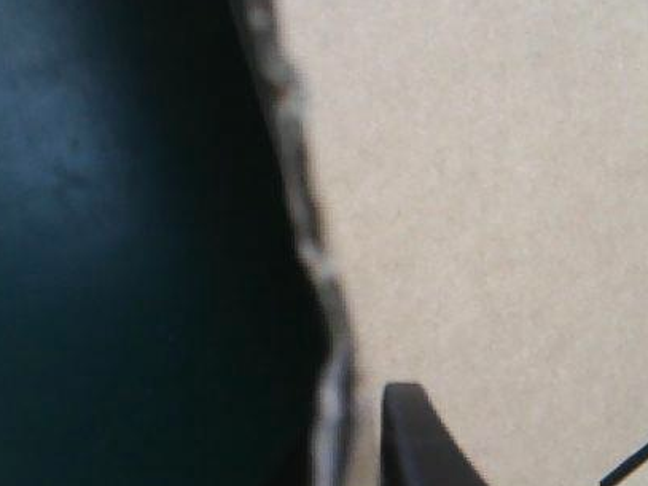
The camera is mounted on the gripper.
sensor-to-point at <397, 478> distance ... 9 centimetres.
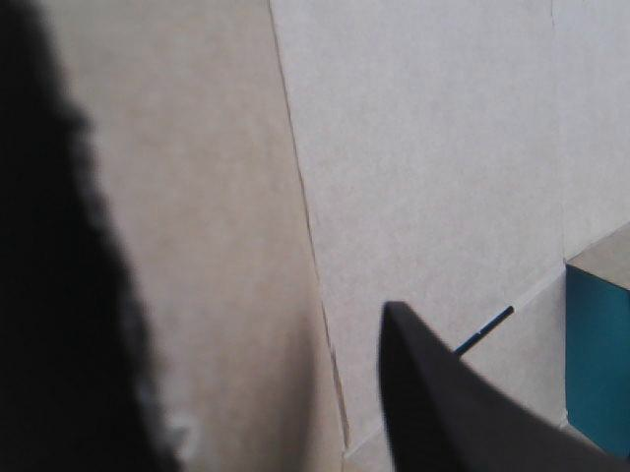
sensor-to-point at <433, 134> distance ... 19 centimetres.
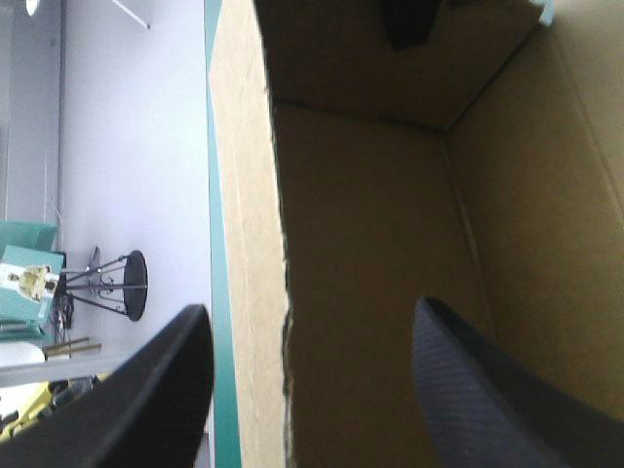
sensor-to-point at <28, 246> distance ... 313 centimetres.
